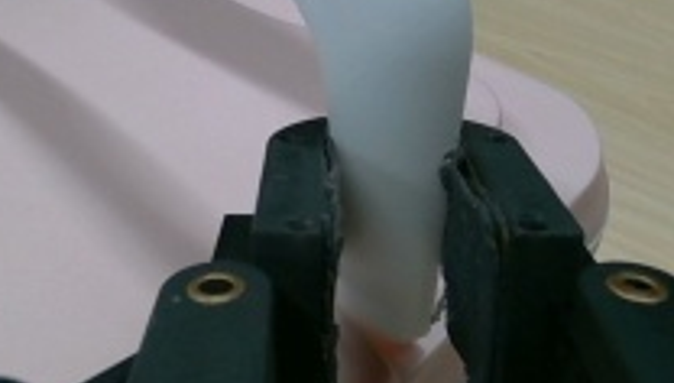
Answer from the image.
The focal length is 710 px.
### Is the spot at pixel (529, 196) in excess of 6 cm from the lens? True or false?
true

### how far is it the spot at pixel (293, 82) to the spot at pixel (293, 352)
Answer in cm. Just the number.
11.5

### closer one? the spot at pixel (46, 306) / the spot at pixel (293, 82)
spot at pixel (46, 306)

